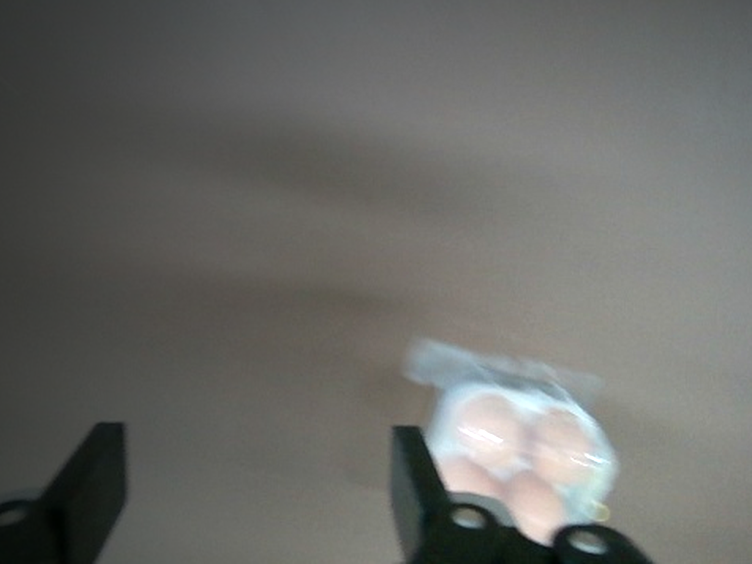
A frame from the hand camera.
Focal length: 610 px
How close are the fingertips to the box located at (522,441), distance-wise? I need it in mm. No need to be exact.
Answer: 294
